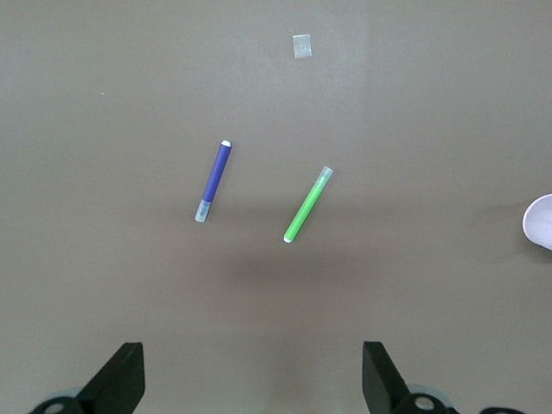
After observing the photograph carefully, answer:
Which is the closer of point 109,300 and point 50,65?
point 50,65

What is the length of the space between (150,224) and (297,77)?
0.318 metres

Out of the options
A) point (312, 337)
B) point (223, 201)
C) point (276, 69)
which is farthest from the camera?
point (312, 337)

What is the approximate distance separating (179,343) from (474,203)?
0.533 meters

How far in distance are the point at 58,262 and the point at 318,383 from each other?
1.598 ft

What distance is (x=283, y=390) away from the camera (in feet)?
2.126

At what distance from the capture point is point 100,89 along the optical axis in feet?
1.788

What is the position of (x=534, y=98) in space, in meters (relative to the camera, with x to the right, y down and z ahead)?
(0.362, -0.152, 0.514)

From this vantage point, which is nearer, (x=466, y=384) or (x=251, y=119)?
(x=251, y=119)

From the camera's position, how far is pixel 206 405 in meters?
0.666

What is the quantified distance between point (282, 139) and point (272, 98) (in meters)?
0.059

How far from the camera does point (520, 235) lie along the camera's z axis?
0.561 m

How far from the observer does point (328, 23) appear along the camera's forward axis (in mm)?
507

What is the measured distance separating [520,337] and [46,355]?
0.820 m

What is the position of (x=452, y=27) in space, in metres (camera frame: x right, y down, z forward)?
(0.240, -0.244, 0.499)

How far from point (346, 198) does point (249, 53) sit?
0.253 m

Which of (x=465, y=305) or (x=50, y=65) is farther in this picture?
(x=465, y=305)

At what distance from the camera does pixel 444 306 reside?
1.950 feet

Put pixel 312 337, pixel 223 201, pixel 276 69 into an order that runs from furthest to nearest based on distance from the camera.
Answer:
pixel 312 337 > pixel 223 201 > pixel 276 69

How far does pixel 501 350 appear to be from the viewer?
607 mm

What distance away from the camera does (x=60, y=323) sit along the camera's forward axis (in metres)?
0.642

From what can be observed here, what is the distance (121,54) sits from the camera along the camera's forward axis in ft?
1.744

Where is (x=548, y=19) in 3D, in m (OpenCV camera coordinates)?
(0.363, -0.249, 0.490)
